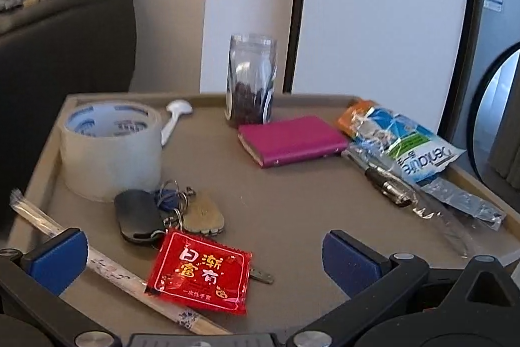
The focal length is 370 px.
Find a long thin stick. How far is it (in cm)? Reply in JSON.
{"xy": [127, 281], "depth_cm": 20.1}
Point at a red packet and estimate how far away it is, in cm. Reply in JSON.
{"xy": [197, 272], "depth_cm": 21.1}
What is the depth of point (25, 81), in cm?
75.8
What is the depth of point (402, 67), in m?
0.879
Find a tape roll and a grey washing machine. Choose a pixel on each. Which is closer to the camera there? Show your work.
Tape roll: pixel (110, 146), depth ≈ 28.1 cm
Grey washing machine: pixel (504, 116), depth ≈ 88.0 cm
Comparison: 28.1 < 88.0
Closer: tape roll
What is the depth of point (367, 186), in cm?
33.2
